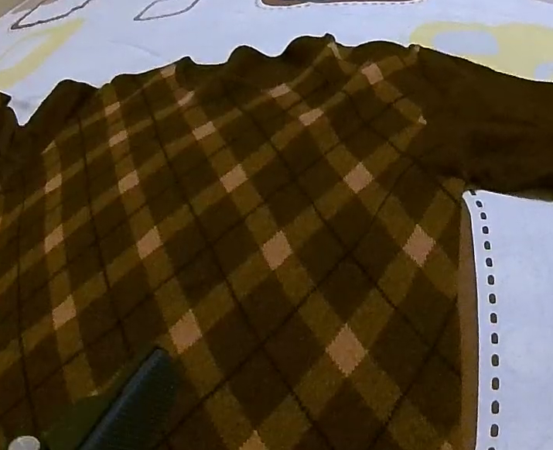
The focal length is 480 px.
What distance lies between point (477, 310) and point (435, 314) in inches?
1.03

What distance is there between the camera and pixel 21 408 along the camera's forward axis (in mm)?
217

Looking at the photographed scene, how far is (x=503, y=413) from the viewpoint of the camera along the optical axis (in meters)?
0.18

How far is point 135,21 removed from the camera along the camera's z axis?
662 mm

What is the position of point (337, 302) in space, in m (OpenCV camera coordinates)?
(0.028, 0.037, 0.222)

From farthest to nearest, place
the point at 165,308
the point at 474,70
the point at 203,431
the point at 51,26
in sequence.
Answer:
the point at 51,26
the point at 474,70
the point at 165,308
the point at 203,431

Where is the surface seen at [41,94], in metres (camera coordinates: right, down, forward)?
(-0.310, -0.160, 0.546)

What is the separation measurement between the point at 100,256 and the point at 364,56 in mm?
269

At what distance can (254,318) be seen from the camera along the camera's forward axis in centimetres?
22.6

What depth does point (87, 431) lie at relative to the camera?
7.9 centimetres

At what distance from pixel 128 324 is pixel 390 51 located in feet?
1.03

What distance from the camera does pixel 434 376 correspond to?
0.19 metres

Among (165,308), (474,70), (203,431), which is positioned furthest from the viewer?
(474,70)

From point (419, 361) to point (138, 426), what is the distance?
0.14 m

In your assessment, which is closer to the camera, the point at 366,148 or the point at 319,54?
the point at 366,148

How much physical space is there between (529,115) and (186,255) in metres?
0.25

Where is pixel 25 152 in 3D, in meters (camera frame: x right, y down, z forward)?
(-0.246, -0.066, 0.410)

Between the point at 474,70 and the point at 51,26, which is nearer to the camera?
the point at 474,70

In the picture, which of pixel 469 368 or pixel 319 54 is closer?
pixel 469 368

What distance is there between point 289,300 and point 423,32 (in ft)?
1.10

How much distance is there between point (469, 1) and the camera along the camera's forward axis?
476 millimetres

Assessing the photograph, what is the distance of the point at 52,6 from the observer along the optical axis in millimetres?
931

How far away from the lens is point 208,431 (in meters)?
0.19
